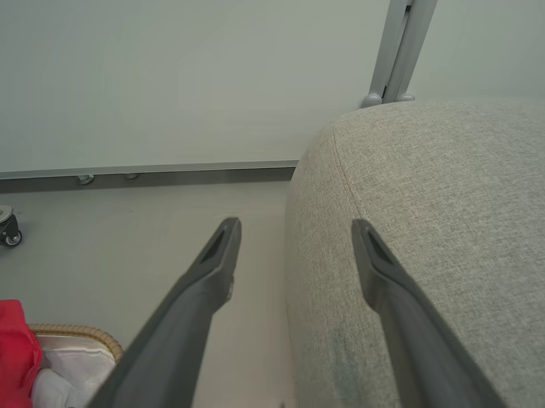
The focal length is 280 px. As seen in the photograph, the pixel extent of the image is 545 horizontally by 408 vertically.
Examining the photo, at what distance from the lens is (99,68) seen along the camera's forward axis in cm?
48.6

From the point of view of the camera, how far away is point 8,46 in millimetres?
448

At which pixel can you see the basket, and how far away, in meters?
(76, 331), 0.314 meters

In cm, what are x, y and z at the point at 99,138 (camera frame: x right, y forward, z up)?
(-35.6, 58.1, 13.5)

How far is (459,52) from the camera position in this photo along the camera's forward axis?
1.636 ft

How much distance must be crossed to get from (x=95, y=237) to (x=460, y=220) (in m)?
0.657

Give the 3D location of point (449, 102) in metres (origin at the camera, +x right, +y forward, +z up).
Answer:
(0.187, 0.280, 0.107)

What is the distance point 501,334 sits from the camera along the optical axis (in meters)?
0.121

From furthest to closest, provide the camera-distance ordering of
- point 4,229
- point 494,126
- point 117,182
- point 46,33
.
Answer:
point 117,182
point 4,229
point 46,33
point 494,126

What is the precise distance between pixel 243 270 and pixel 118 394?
1.622 feet

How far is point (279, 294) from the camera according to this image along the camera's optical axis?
0.503 m

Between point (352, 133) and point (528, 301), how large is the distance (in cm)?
18.7

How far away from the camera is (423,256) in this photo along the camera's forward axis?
6.24 inches

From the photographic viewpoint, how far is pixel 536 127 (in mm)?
224

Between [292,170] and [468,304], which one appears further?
[292,170]

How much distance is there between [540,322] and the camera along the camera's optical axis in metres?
0.118

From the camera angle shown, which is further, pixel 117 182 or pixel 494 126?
pixel 117 182

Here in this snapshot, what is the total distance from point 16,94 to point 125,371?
0.668 meters
